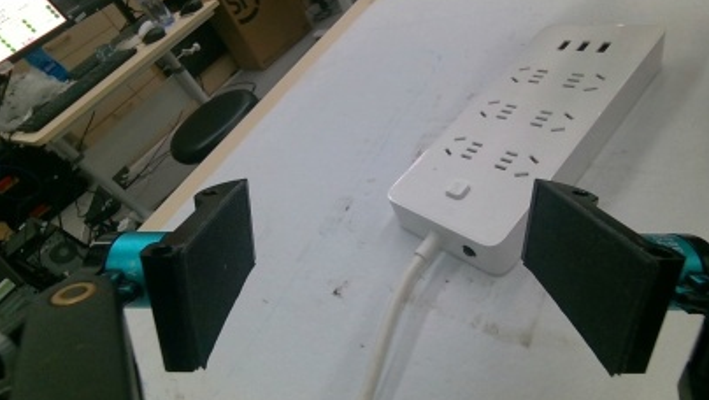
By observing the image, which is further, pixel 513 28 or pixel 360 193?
pixel 513 28

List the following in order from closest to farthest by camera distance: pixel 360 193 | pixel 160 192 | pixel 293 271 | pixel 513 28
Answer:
pixel 293 271 → pixel 360 193 → pixel 513 28 → pixel 160 192

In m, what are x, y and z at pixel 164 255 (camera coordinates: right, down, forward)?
(-0.033, 0.010, 0.067)

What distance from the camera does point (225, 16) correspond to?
2290 millimetres

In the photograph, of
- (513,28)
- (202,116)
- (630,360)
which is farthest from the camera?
(202,116)

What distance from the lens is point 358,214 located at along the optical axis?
0.299 m

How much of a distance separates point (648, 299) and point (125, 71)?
4.835ft

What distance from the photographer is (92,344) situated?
0.051m

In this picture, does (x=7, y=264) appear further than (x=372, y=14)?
Yes

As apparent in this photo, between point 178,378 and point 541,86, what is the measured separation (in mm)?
327

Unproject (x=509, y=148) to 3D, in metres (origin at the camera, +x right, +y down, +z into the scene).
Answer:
(0.099, -0.033, 0.242)

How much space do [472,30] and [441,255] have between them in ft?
0.970

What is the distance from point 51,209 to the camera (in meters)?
2.168

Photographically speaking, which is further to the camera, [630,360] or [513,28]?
[513,28]

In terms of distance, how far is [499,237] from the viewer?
0.203 m

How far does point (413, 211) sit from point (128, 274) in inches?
7.19

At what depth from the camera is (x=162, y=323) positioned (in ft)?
0.228

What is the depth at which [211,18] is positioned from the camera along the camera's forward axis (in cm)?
239.5

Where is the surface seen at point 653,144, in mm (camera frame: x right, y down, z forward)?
(188, -35, 237)

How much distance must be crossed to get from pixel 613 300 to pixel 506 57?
0.343 meters

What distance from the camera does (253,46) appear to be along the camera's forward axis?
240.0 cm

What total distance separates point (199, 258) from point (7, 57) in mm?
1664

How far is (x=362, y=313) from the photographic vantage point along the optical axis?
0.240 meters
